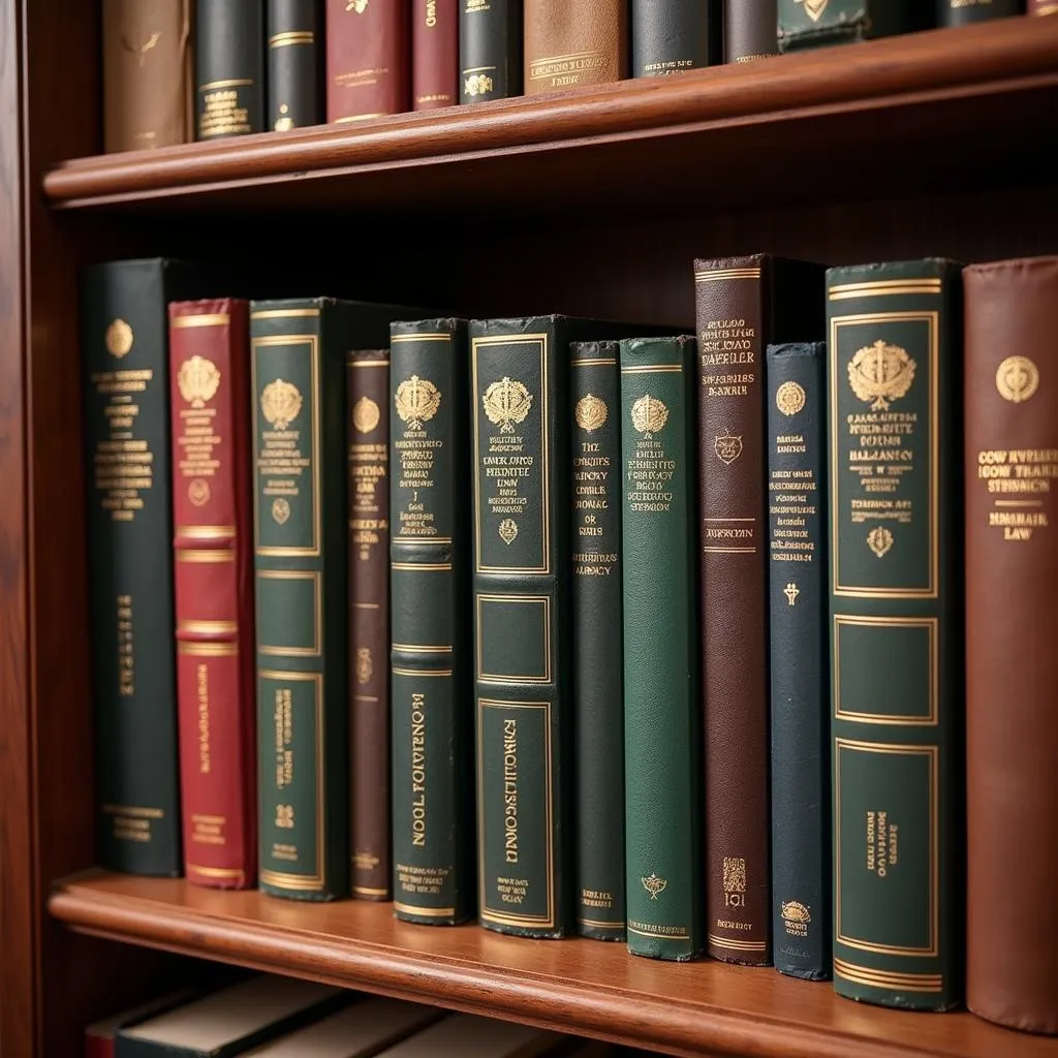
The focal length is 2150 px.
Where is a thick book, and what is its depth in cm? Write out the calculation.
Pixel: (895, 629)
Edge pixels: (895, 265), (900, 1005)
Span in the image = sqrt((900 - 895)^2 + (1005 - 265)^2) = 740 px
Real span ≈ 25.7 cm
Depth = focal length * real span / span in the image = 2150 * 25.7 / 740 = 74.7 cm
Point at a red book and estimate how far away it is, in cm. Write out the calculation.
Pixel: (212, 590)
Edge pixels: (208, 303), (220, 887)
Span in the image = sqrt((220 - 208)^2 + (887 - 303)^2) = 584 px
Real span ≈ 24.2 cm
Depth = focal length * real span / span in the image = 2150 * 24.2 / 584 = 89.1 cm
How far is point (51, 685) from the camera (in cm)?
90.1
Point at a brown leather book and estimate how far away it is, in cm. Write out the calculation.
Pixel: (371, 624)
Edge pixels: (367, 353), (371, 899)
Span in the image = sqrt((371 - 367)^2 + (899 - 353)^2) = 546 px
Real span ≈ 22.1 cm
Depth = focal length * real span / span in the image = 2150 * 22.1 / 546 = 87.0 cm
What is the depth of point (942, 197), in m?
0.907
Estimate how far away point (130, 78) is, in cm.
91.5
